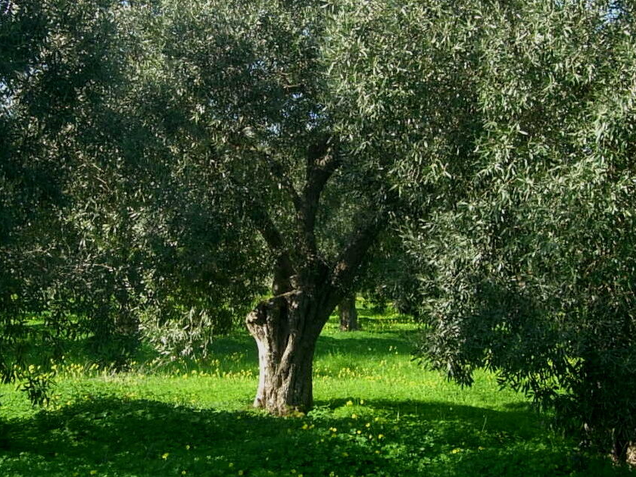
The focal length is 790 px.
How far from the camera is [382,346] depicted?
29914 mm

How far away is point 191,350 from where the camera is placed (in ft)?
46.0

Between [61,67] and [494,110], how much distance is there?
5678mm

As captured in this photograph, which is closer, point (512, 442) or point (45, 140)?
point (45, 140)

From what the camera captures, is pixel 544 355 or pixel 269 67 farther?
pixel 269 67

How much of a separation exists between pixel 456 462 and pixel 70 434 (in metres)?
6.64

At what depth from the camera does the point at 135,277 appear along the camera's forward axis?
11476 millimetres

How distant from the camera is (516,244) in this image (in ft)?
31.7

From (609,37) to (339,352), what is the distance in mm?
18759

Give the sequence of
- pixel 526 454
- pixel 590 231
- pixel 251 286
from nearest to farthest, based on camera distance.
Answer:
pixel 590 231, pixel 526 454, pixel 251 286

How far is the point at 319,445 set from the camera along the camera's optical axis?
42.1 feet

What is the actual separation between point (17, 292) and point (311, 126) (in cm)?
576

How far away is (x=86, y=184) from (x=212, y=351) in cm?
1461

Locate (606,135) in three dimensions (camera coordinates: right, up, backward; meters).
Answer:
(3.18, 1.13, -8.83)

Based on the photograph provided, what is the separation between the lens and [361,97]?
10.6 metres

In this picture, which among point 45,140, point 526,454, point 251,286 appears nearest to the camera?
point 45,140

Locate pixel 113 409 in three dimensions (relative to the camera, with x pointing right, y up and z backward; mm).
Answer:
(-4065, -3388, -15607)

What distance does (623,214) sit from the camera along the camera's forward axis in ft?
30.1

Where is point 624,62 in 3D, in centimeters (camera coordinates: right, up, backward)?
(356, 205, -930)

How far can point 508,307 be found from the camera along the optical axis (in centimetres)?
965

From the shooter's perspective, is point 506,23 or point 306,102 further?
point 306,102

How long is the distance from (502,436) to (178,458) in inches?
245

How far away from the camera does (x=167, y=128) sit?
41.1ft
